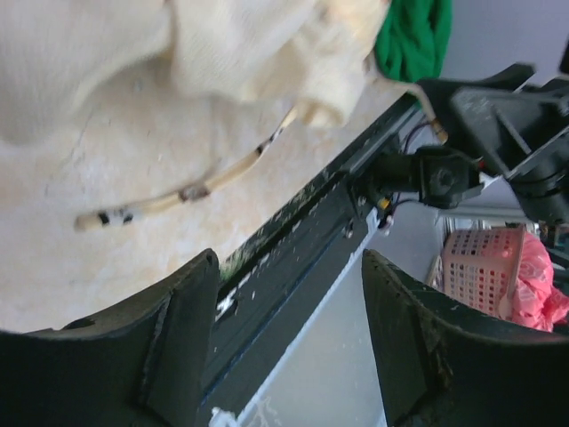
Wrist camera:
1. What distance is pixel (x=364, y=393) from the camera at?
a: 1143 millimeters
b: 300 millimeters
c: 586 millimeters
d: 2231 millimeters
c
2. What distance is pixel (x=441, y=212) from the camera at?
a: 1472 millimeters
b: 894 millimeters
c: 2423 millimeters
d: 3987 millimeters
b
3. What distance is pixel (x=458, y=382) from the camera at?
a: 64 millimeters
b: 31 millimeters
a
